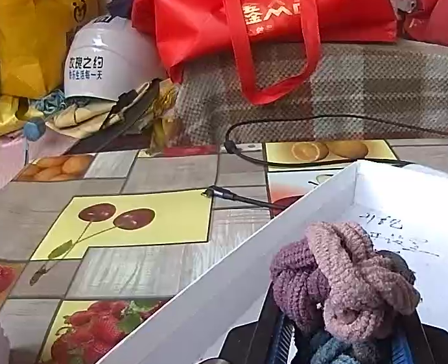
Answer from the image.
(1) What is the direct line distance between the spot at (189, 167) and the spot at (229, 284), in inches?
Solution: About 10.4 in apart.
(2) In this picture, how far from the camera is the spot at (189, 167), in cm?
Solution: Somewhere near 46.4 cm.
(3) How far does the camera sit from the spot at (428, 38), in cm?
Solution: The depth is 61.4 cm.
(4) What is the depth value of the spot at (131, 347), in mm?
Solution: Maybe 162 mm.
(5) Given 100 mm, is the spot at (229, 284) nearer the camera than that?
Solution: Nope.
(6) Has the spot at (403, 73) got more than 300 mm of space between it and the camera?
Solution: Yep.
